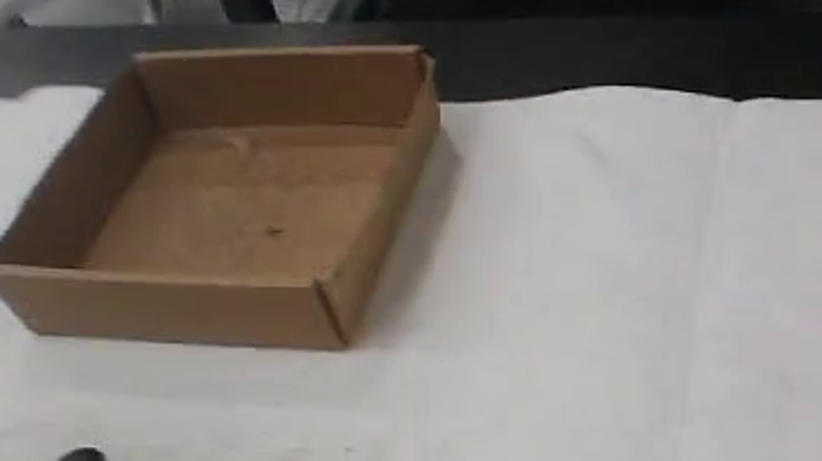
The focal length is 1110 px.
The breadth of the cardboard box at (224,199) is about 168 mm.
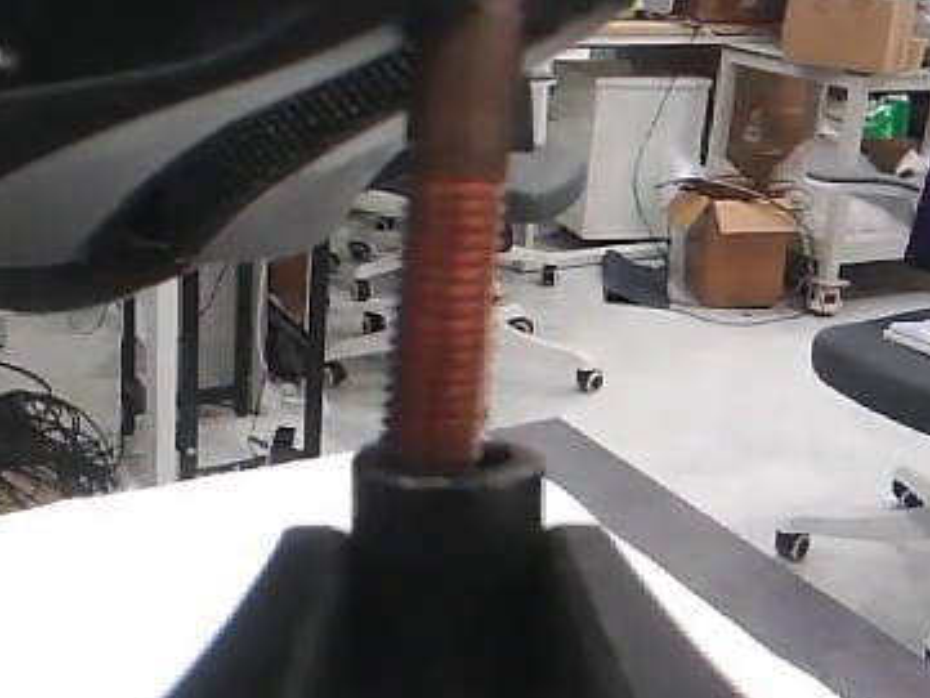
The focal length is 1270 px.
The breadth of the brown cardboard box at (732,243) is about 313 mm.
